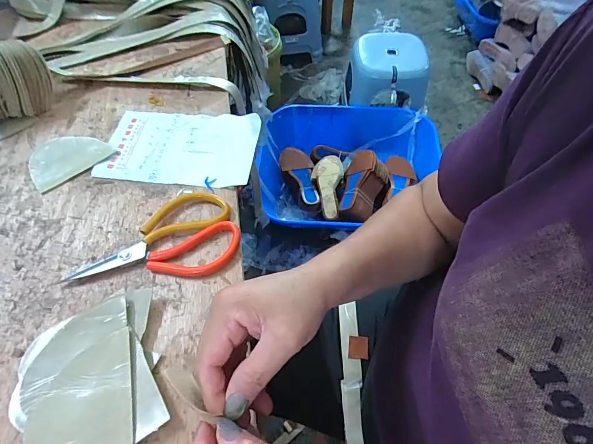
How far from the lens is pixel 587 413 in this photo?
0.163 meters

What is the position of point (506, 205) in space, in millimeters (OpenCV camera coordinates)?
(129, -10, 217)

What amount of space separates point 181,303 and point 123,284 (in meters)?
0.070

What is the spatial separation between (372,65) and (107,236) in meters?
1.097

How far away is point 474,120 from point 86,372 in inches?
62.85

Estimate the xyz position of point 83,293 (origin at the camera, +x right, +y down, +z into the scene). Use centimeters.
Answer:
(-22.8, 7.7, 37.9)

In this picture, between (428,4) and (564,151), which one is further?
(428,4)

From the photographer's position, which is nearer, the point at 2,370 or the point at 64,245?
the point at 2,370

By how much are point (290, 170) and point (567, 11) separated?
1.205 metres

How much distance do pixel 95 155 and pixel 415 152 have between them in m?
1.082

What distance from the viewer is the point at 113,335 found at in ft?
1.088

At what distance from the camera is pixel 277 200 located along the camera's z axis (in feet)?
4.058

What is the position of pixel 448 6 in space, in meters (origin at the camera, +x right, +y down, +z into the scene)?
(0.794, -1.125, 1.851)

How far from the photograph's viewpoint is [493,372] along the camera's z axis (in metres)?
0.195

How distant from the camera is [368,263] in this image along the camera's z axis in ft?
1.025

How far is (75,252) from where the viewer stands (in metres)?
0.406

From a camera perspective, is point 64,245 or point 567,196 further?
point 64,245

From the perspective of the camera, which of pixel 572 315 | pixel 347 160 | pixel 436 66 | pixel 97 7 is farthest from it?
pixel 436 66

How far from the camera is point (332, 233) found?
1.195 m

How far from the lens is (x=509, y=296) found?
19.5 cm

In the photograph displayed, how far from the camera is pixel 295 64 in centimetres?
168.3

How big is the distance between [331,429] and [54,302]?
394mm

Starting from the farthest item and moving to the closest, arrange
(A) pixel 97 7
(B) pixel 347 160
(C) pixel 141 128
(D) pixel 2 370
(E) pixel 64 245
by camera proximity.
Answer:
(B) pixel 347 160 → (A) pixel 97 7 → (C) pixel 141 128 → (E) pixel 64 245 → (D) pixel 2 370
